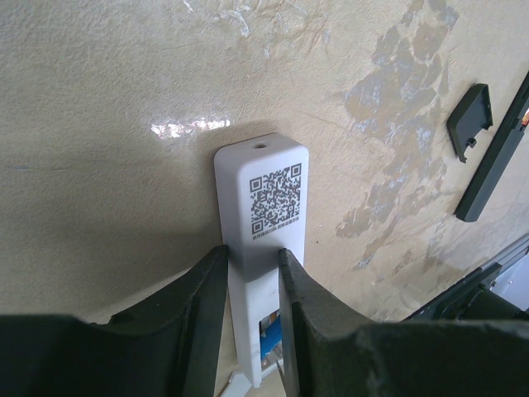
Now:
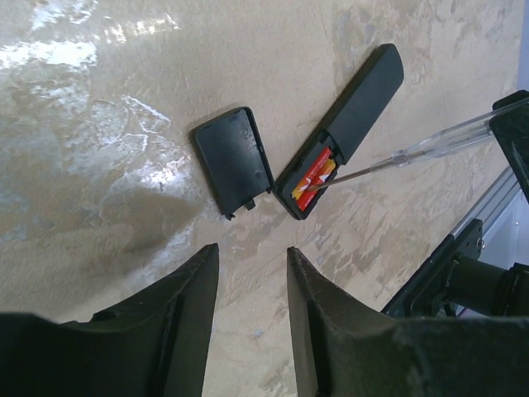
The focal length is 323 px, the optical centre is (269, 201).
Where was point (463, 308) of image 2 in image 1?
hidden
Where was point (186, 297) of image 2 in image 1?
on the gripper
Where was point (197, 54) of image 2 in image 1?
[482, 51]
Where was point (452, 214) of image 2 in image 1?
[489, 251]
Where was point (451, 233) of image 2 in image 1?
[480, 267]
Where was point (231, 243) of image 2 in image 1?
[414, 198]
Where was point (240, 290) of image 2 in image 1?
[395, 238]
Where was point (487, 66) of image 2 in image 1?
out of view
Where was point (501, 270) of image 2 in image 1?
[516, 308]
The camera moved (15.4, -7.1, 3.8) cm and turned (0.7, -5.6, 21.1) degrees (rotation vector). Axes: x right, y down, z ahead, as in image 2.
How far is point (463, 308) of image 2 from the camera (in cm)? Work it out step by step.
Same point in image 1: hidden, so can't triangulate
Depth by eye ≈ 45.0 cm
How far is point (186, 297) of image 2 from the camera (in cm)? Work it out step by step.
Same point in image 1: it moves with the camera, so can't triangulate
Depth by eye ≈ 9.0 cm
